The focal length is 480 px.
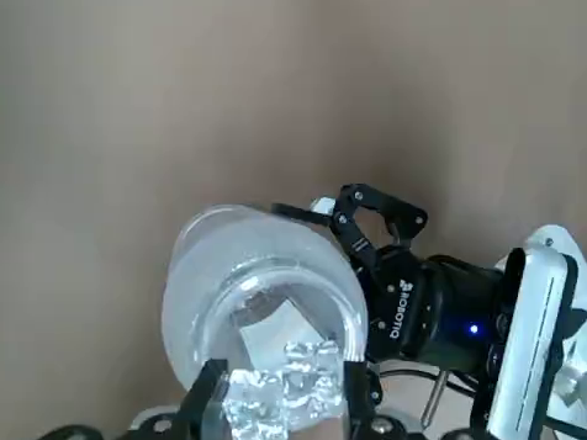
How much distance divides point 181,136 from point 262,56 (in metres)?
0.095

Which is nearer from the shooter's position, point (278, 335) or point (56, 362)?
point (278, 335)

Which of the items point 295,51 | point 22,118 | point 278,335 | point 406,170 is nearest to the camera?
point 278,335

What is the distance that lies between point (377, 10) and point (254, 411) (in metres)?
0.381

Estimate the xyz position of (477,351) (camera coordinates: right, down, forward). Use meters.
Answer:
(0.122, 0.088, 0.310)

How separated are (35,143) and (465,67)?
377mm

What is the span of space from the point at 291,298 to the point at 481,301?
0.525 ft

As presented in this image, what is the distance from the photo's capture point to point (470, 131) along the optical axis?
45.4 cm

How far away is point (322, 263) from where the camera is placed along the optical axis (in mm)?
221

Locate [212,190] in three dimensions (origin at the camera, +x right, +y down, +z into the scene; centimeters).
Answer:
(-6.6, -2.4, 39.9)

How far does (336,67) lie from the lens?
0.419 meters

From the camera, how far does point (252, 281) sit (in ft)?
0.664

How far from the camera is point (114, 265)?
38.4 centimetres

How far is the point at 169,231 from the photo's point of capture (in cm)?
39.2

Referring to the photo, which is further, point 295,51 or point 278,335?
point 295,51

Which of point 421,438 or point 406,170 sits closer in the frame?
point 421,438

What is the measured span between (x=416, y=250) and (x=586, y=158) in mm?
216

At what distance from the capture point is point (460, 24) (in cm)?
44.5

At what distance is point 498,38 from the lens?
0.456 meters

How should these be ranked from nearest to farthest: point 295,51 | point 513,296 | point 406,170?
point 513,296 < point 295,51 < point 406,170

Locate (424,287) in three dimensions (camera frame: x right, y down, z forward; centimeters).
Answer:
(8.9, 4.6, 31.8)

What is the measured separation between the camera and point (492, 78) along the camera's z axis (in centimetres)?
45.6

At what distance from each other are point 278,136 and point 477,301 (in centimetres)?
20.9
